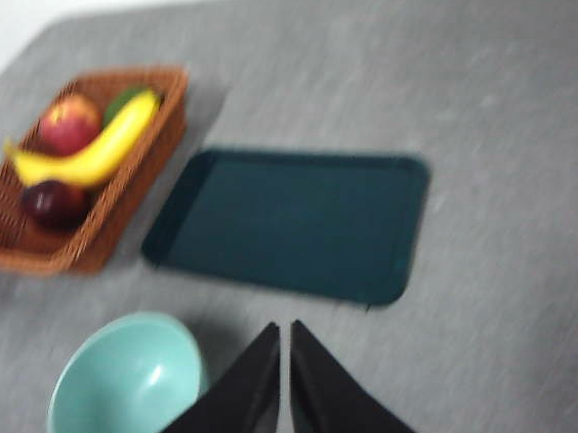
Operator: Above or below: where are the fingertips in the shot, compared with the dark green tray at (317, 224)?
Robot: Below
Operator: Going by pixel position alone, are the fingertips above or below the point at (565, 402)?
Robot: Above
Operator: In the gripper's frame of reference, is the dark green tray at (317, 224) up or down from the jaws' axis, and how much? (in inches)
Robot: Down 3.3 inches
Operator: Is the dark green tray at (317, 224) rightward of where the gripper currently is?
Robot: Yes
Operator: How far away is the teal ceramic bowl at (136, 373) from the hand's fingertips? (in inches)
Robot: 12.1 inches
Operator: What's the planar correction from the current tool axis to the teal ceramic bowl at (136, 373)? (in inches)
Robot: Left 4.8 inches, down 7.2 inches
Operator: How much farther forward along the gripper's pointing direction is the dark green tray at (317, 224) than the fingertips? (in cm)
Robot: 29.7 centimetres
